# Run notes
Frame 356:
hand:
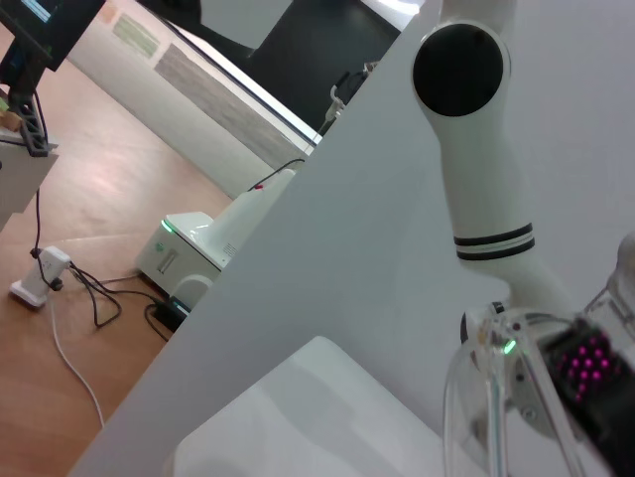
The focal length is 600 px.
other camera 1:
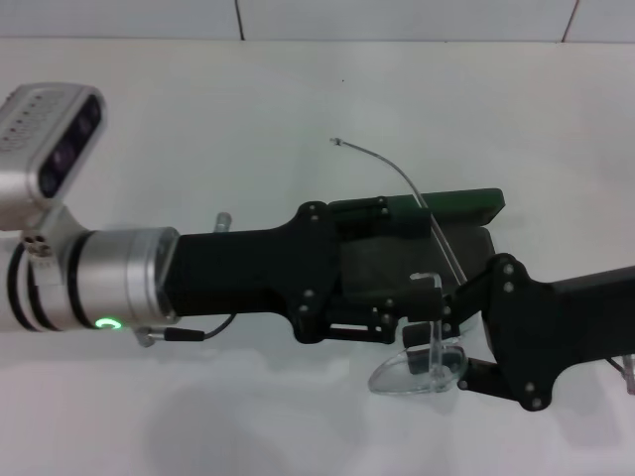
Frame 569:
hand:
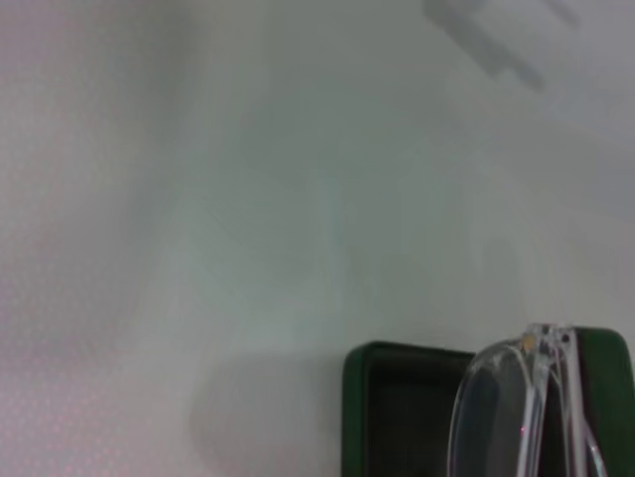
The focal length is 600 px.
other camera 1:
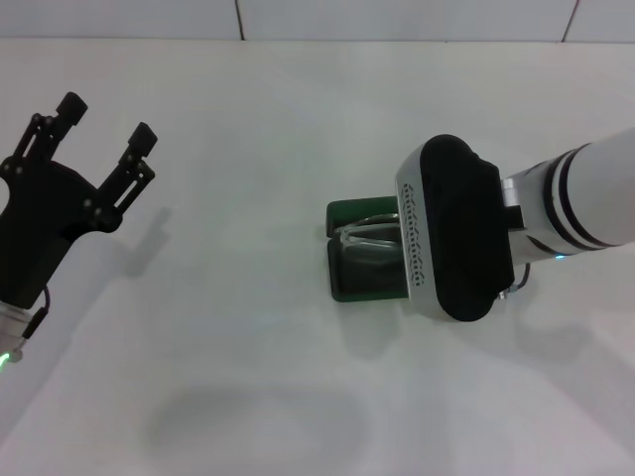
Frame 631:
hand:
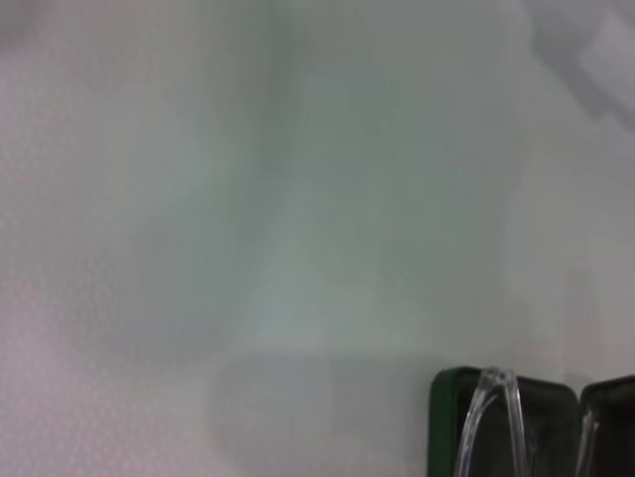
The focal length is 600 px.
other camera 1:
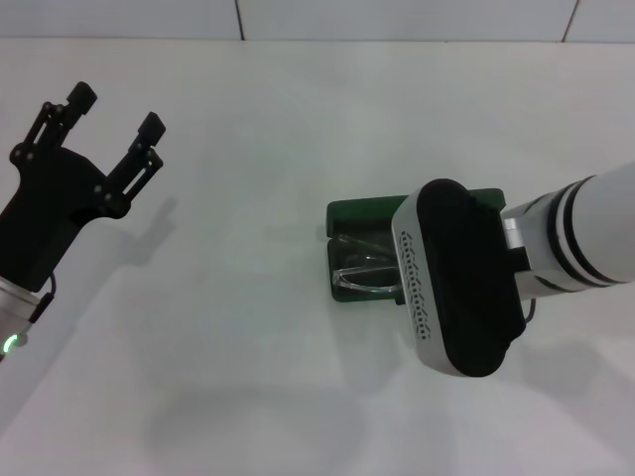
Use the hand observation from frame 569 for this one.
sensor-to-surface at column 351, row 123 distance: 0.9 feet.
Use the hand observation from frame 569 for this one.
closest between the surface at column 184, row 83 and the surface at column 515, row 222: The surface at column 184, row 83.
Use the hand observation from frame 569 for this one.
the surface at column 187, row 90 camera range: 0.8 feet.
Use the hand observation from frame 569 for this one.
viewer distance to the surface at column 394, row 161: 1.0 feet.
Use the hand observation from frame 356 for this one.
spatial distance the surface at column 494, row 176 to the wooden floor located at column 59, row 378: 4.7 feet.
